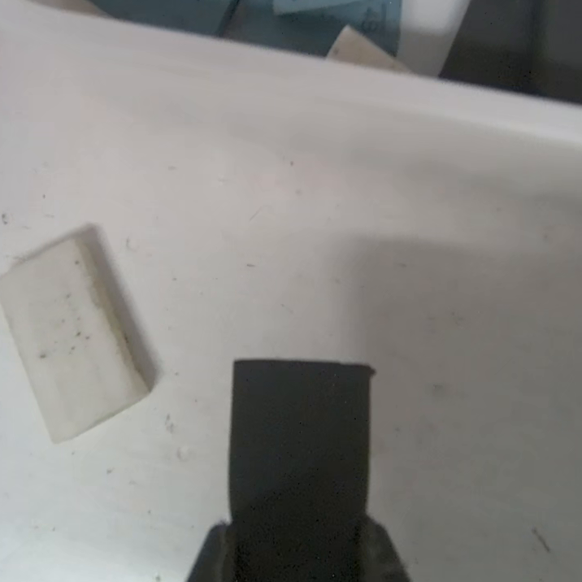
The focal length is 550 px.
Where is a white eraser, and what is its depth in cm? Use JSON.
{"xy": [74, 332], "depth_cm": 14.3}
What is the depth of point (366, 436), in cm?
9.2
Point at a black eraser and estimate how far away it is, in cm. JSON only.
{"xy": [300, 435], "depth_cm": 9.1}
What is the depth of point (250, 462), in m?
0.089
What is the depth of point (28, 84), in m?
0.169
